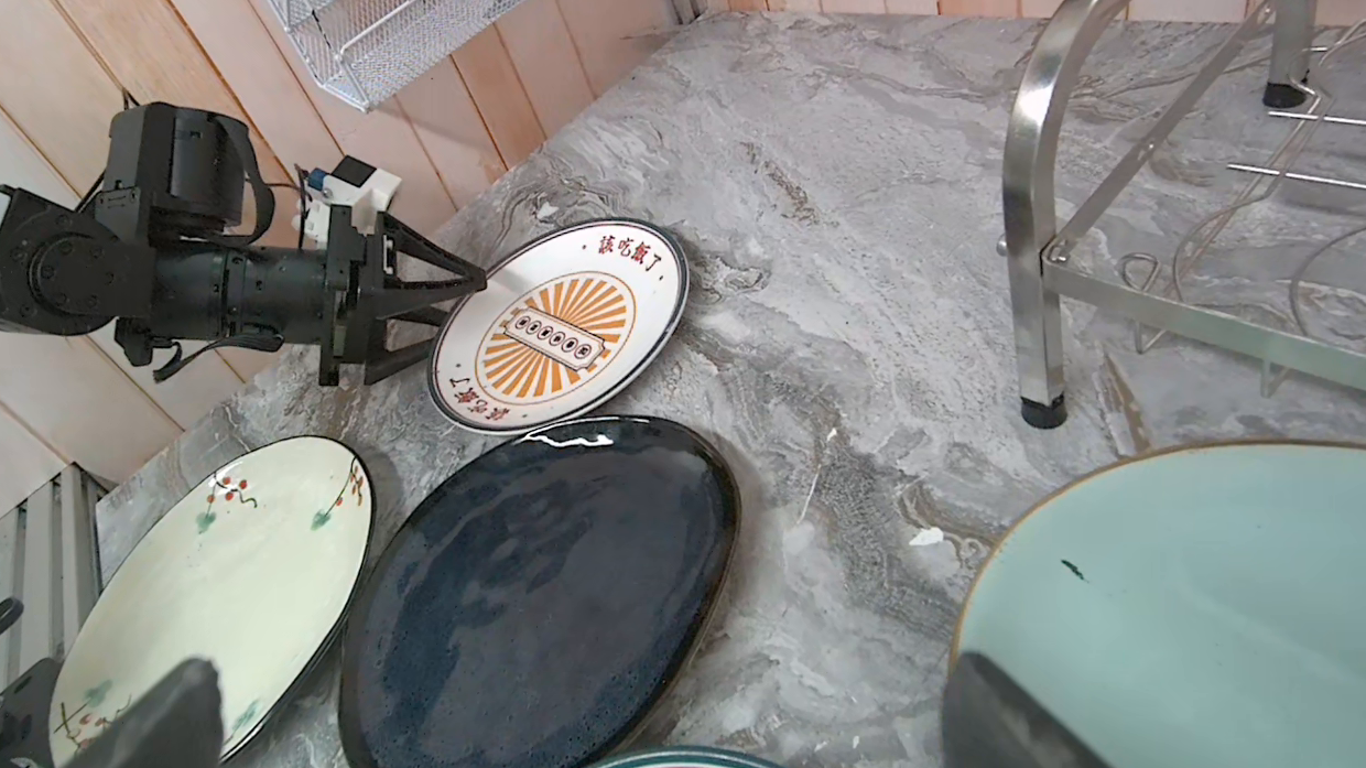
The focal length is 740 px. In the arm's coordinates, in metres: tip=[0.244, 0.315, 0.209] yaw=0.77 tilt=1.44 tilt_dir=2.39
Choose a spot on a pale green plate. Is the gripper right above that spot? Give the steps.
Pale green plate: at (1359, 649)
Spot straight below the gripper: below the picture
Offset right in the picture ≈ 0.163 m
Offset up in the picture ≈ 0.072 m
Picture right, in the arm's axes = (cos(yaw), sin(yaw)) = (cos(0.77), sin(0.77)) = (0.718, 0.696)
Picture up, in the arm's axes = (-sin(yaw), cos(yaw)) = (-0.696, 0.718)
Move = offset right × picture right + offset up × picture up = 0.163 × (0.718, 0.696) + 0.072 × (-0.696, 0.718) = (0.067, 0.165) m
New position = tip + move = (0.244, 0.315) + (0.067, 0.165) = (0.311, 0.480) m
Distance to move = √(0.067² + 0.165²) = 0.178 m
Lined up (within 0.02 m)? 0.178 ≥ 0.02, so no
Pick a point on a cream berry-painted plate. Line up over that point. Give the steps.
Cream berry-painted plate: at (236, 584)
Spot straight below the gripper: below the picture
Offset right in the picture ≈ -0.306 m
Offset up in the picture ≈ 0.216 m
Picture right, in the arm's axes = (cos(yaw), sin(yaw)) = (cos(0.77), sin(0.77)) = (0.718, 0.696)
Picture up, in the arm's axes = (-sin(yaw), cos(yaw)) = (-0.696, 0.718)
Move = offset right × picture right + offset up × picture up = -0.306 × (0.718, 0.696) + 0.216 × (-0.696, 0.718) = (-0.370, -0.058) m
New position = tip + move = (0.244, 0.315) + (-0.370, -0.058) = (-0.126, 0.257) m
Distance to move = √((-0.370)² + (-0.058)²) = 0.375 m
Lined up before moving (within 0.02 m)? 0.375 ≥ 0.02, so no
